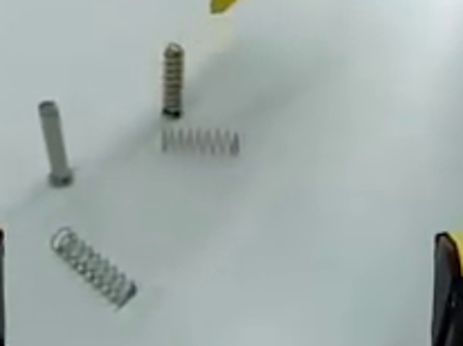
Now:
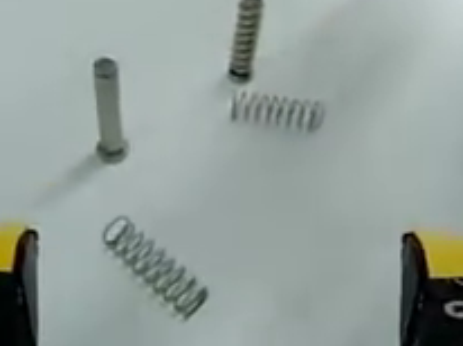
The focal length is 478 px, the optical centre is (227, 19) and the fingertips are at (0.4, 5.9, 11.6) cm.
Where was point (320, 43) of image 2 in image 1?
[244, 82]
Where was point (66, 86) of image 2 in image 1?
[21, 126]
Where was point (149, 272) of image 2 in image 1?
[88, 272]
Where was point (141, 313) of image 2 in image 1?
[85, 306]
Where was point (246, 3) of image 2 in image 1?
[170, 52]
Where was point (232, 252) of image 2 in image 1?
[165, 257]
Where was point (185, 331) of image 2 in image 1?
[120, 318]
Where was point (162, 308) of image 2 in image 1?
[100, 301]
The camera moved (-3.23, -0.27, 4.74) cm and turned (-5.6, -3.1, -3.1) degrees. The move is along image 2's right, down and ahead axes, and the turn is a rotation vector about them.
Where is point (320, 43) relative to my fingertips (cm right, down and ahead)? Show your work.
In image 1: (244, 82)
Lens distortion: small
With the camera's turn undone = (244, 82) rotated by (5.6, 3.1, 3.1) degrees = (268, 37)
Shift in x = 268 - 320 = -52 px
Pixels from centre = 268 - 227 = 41 px
Depth = (focal length * move right - pixels from centre * move ahead) / shift = (478 * (-3.23) - 41 * 4.74) / (-52) = (-1543.94 - 194.34) / (-52) = -1738.28 / (-52) = 33.4 cm
Right of the camera = (x - centre x) * depth / focal length = (320 - 227) * 33.4 / 478 = 6.5 cm
Down from the camera = (y - centre y) * depth / focal length = (43 - 19) * 33.4 / 478 = 1.7 cm
Offset = (right, down, depth) - fingertips = (6.5, 1.7, 33.4) - (0.4, 5.9, 11.6) = (6.1, -4.2, 21.8) cm
Between the fingers? no
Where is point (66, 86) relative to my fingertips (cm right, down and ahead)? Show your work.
In image 1: (21, 126)
Lens distortion: too large to triangulate
Estimated depth ~ 27.8 cm
Right of the camera ~ -9.8 cm
Down from the camera ~ 4.1 cm
Offset = (right, down, depth) - fingertips = (-9.8, 4.1, 27.8) - (0.4, 5.9, 11.6) = (-10.2, -1.8, 16.2) cm
Between the fingers? no
